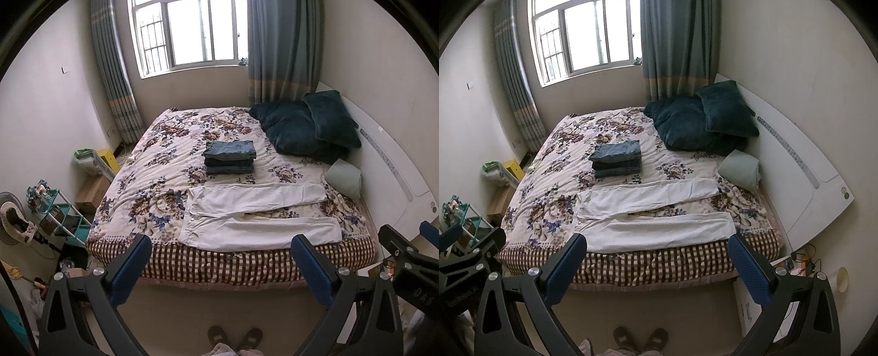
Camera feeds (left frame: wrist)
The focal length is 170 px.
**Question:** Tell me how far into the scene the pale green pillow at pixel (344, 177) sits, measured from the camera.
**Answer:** 86.7 cm

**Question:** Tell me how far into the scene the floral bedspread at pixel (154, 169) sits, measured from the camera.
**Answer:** 110.5 cm

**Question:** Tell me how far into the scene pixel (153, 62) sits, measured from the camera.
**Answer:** 169.3 cm

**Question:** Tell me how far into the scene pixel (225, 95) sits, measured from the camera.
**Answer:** 181.7 cm

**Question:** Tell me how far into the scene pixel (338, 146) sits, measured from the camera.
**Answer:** 101.4 cm

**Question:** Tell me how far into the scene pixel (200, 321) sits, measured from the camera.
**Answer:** 90.6 cm

